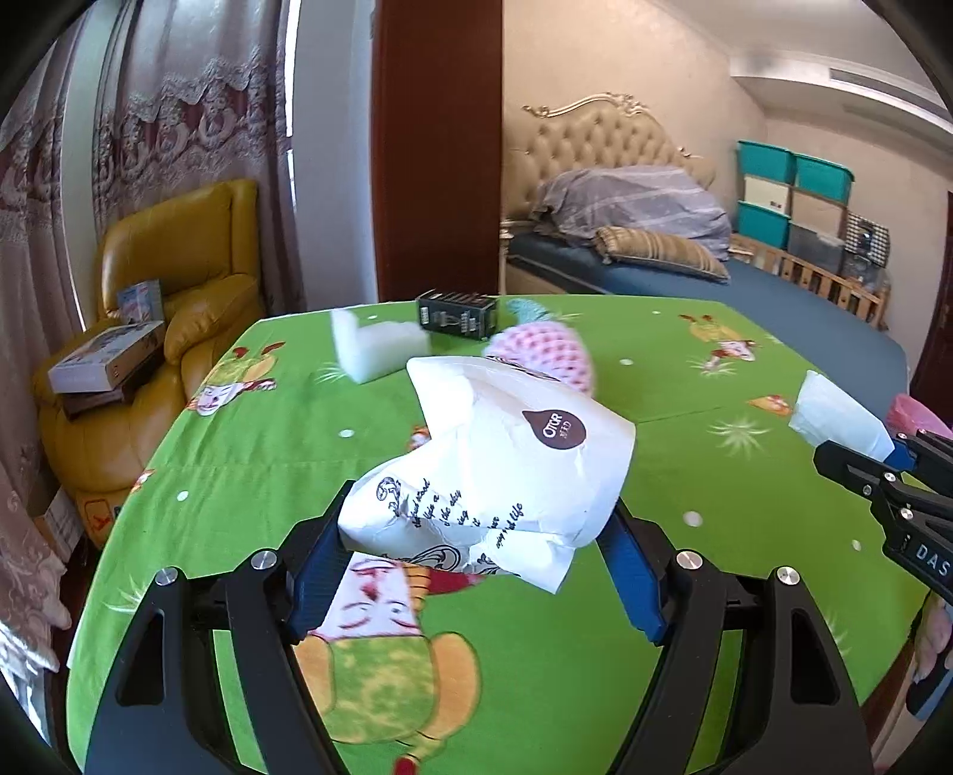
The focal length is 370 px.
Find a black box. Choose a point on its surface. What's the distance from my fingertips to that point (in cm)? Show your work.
Where the fingertips would meet: at (479, 490), depth ~ 13.1 cm
Black box: at (468, 316), depth ~ 39.1 cm
Forward = object depth - fingertip depth = 39.1 - 13.1 = 26.0 cm
Right of the fingertips ~ -1.2 cm
Down from the fingertips ~ -11.9 cm
Straight-line distance = sqrt(forward**2 + right**2 + down**2) = sqrt(26.0**2 + (-1.2)**2 + (-11.9)**2) = 28.6 cm
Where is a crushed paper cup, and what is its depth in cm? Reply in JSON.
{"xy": [517, 477], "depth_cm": 7.7}
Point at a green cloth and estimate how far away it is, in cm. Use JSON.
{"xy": [564, 663], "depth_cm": 13.3}
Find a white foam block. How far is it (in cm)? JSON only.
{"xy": [375, 351], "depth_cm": 32.5}
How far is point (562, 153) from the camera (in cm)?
176.6
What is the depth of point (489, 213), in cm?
74.0
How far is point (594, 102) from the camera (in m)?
1.694
